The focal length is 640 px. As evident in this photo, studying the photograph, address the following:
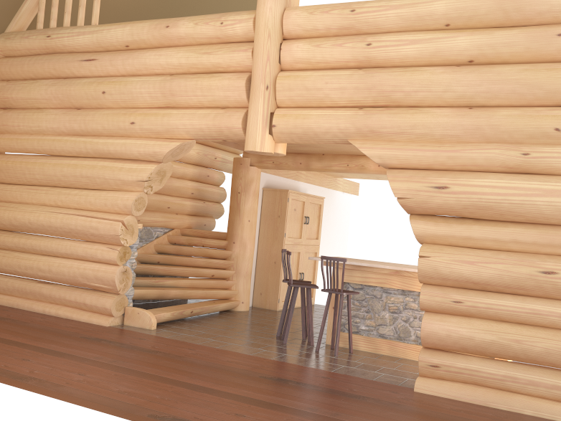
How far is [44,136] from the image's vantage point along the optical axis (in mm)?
10036

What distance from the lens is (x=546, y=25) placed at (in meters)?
6.88

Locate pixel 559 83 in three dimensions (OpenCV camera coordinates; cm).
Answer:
(287, -131, 662)

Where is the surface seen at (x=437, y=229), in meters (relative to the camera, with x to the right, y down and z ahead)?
(1.76, 0.21, 7.15)

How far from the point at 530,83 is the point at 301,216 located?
23.2 feet

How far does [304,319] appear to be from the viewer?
31.5ft

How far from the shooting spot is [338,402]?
6223 millimetres

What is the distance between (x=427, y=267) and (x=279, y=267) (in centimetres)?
578

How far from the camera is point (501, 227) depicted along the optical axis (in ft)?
22.6

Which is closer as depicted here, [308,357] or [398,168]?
[398,168]

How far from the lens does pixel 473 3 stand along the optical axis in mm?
7101

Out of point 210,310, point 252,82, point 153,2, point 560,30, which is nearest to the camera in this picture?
point 560,30

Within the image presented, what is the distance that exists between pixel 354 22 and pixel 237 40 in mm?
1706

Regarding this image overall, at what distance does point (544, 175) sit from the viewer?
6746 millimetres

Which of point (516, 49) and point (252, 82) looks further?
point (252, 82)

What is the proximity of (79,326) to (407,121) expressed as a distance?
5.27 m

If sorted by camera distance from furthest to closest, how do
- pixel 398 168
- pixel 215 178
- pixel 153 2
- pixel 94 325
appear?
pixel 215 178 > pixel 153 2 > pixel 94 325 > pixel 398 168

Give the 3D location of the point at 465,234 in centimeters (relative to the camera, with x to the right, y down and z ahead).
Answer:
(203, 26, 702)

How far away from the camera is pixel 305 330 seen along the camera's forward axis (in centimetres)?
988

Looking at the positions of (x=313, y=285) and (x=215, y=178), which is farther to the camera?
(x=215, y=178)

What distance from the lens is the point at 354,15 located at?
7733 millimetres

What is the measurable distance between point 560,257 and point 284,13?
174 inches

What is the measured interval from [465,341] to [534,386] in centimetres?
79
